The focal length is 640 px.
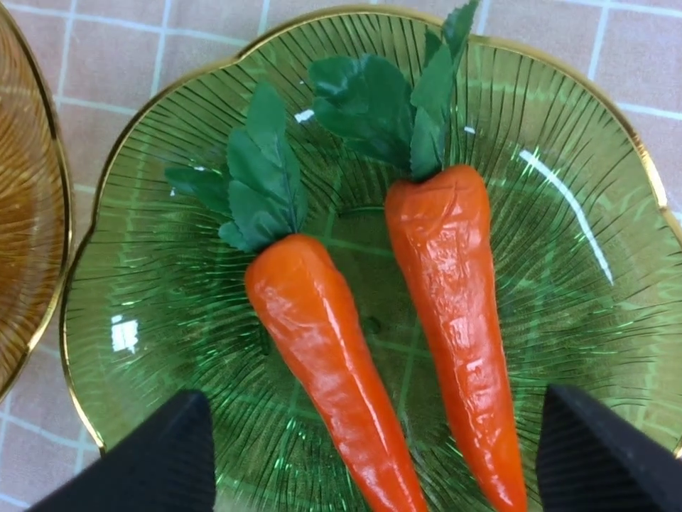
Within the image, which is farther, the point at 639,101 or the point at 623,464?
the point at 639,101

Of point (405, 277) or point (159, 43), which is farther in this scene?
point (159, 43)

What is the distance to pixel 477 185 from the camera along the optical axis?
0.245m

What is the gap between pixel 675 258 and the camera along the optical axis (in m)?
0.232

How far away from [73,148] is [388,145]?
0.155 m

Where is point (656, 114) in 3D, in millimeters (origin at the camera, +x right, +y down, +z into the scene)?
(130, -58, 266)

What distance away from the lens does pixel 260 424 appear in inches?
11.67

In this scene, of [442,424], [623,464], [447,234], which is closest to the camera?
[623,464]

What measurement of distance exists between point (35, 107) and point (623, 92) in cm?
25.2

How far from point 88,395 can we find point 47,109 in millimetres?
124

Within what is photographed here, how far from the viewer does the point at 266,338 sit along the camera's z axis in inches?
11.63

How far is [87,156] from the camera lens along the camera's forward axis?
12.28 inches

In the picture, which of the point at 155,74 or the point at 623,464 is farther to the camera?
the point at 155,74

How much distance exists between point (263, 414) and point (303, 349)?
6.0cm

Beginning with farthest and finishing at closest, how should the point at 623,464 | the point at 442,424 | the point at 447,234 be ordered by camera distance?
the point at 442,424 → the point at 447,234 → the point at 623,464

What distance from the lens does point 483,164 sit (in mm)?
269

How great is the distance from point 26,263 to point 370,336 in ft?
0.529

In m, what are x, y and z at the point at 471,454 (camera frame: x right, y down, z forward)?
(0.051, 0.077, 0.249)

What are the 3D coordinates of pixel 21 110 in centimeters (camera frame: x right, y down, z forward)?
(-14.4, -6.6, 29.7)

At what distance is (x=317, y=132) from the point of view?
281mm

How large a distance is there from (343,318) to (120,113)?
0.150 m

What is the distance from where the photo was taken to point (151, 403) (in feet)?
0.942

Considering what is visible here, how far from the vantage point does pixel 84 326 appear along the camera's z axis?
276 millimetres
